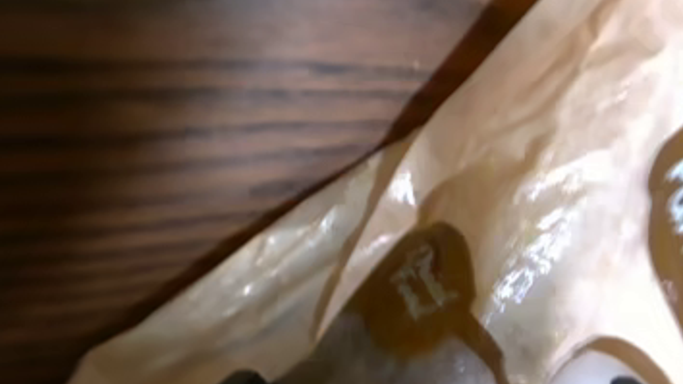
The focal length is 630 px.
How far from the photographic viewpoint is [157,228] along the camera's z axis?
0.392 ft

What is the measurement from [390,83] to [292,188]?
28 mm

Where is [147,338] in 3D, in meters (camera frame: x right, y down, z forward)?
(-0.035, 0.027, 0.120)

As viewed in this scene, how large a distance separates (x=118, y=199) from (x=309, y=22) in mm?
46

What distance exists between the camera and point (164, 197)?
118 mm

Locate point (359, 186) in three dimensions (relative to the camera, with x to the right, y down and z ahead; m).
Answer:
(0.004, -0.001, 0.123)

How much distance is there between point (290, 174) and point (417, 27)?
3.8 cm

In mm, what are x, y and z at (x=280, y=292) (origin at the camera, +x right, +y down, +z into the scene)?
(-11, 19, 123)

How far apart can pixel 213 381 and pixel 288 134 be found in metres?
0.048

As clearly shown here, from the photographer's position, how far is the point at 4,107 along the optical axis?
0.353ft

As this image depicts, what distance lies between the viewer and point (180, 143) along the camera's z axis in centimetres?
11.6

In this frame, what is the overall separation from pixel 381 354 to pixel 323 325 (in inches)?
0.49

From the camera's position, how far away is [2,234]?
4.46 inches

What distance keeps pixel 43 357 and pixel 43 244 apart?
0.071ft

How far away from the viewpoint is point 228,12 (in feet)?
0.366

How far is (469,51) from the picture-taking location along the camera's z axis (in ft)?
0.410

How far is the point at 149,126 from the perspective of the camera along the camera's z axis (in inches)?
4.48

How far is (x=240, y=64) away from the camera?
0.115 meters
